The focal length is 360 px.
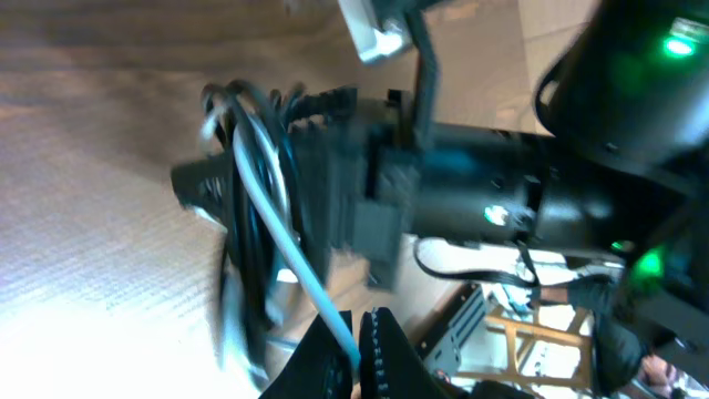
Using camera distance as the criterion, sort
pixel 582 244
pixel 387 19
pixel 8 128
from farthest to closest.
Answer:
pixel 8 128, pixel 582 244, pixel 387 19

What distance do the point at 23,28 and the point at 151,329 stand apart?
208mm

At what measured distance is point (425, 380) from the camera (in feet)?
0.195

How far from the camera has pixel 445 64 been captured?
514 millimetres

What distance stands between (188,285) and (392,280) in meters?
0.203

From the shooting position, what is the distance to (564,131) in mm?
134

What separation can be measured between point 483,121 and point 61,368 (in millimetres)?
590

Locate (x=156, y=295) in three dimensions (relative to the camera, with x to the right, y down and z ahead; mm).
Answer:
(-148, 70, 264)

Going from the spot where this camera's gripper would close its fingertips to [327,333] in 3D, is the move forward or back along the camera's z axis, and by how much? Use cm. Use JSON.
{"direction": "back", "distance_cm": 1.8}

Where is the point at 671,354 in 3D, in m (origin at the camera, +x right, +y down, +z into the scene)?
(0.119, 0.058, 0.135)

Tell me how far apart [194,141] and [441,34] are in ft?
1.246

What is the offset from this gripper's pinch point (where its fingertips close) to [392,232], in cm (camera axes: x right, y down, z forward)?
(1.4, -2.2, 3.7)

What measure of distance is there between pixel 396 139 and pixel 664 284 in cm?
11.1

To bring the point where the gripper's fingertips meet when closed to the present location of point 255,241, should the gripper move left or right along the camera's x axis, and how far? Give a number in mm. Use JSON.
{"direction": "left", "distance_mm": 38}

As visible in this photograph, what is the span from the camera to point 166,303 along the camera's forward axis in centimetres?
26.9

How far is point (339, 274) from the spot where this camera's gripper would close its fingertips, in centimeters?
29.5

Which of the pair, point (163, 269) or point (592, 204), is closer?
point (592, 204)

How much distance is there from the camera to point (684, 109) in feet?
0.351

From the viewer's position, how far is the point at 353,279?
15.80 inches

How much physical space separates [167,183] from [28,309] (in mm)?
110

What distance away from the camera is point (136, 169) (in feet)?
0.829

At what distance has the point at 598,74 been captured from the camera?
118 millimetres

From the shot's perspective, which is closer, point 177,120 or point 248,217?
point 248,217

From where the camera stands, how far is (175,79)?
0.879ft

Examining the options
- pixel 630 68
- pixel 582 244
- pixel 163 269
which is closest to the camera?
pixel 630 68

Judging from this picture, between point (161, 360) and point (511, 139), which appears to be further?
point (161, 360)

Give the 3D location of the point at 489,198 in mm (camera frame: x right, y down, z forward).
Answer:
(55, 0, 149)
